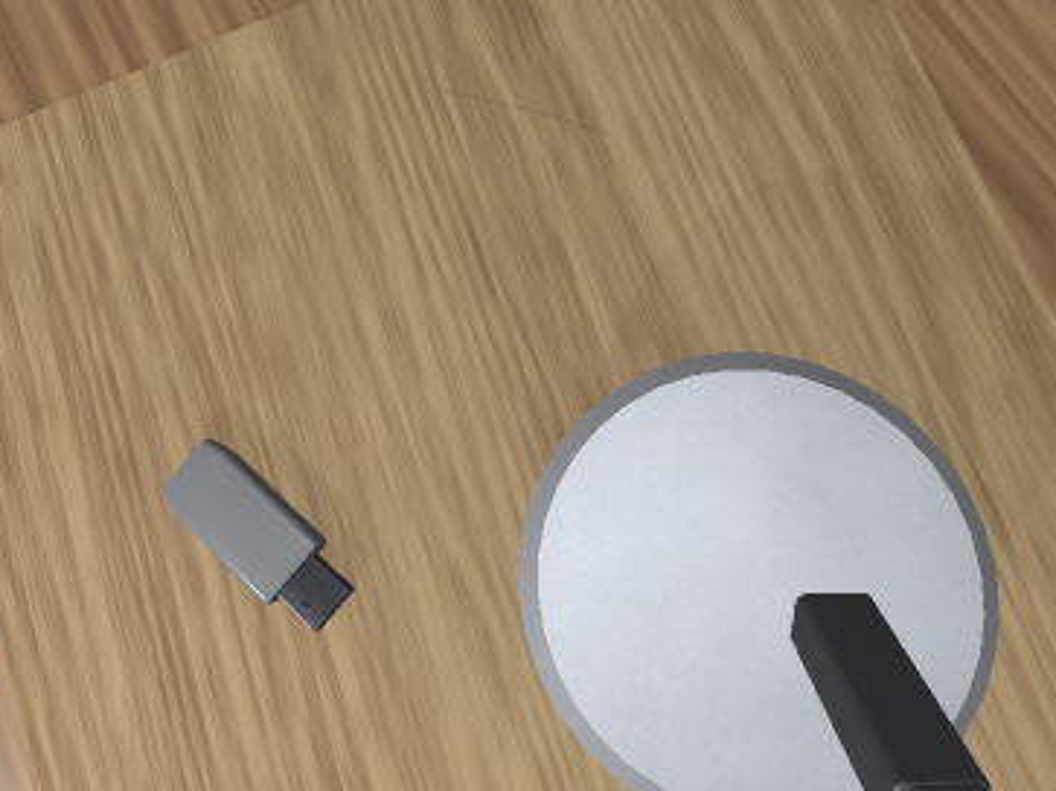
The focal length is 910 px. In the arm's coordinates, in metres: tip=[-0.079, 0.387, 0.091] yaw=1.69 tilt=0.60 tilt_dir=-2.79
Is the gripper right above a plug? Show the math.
Plug: at (257, 533)
Going straight down, the gripper lands at: (483, 566)
Error right in the picture ≈ -0.049 m
Error up in the picture ≈ 0.008 m
Picture right, in the arm's axes = (cos(yaw), sin(yaw)) = (cos(1.69), sin(1.69)) = (-0.119, 0.993)
Picture up, in the arm's axes = (-sin(yaw), cos(yaw)) = (-0.993, -0.119)
Move = error right × picture right + error up × picture up = -0.049 × (-0.119, 0.993) + 0.008 × (-0.993, -0.119) = (-0.002, -0.050) m
Target = tip + move = (-0.079, 0.387) + (-0.002, -0.050) = (-0.081, 0.337) m
Distance to move = √((-0.002)² + (-0.050)²) = 0.050 m
Lined up (within 0.02 m)? 0.050 ≥ 0.02, so no
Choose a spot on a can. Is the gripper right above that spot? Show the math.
Can: at (717, 568)
Going straight down, the gripper lands at: (483, 566)
Error right in the picture ≈ 0.047 m
Error up in the picture ≈ 0.001 m
Picture right, in the arm's axes = (cos(yaw), sin(yaw)) = (cos(1.69), sin(1.69)) = (-0.119, 0.993)
Picture up, in the arm's axes = (-sin(yaw), cos(yaw)) = (-0.993, -0.119)
Move = error right × picture right + error up × picture up = 0.047 × (-0.119, 0.993) + 0.001 × (-0.993, -0.119) = (-0.007, 0.047) m
Target = tip + move = (-0.079, 0.387) + (-0.007, 0.047) = (-0.086, 0.434) m
Distance to move = √((-0.007)² + 0.047²) = 0.048 m
Lined up (within 0.02 m)? 0.048 ≥ 0.02, so no
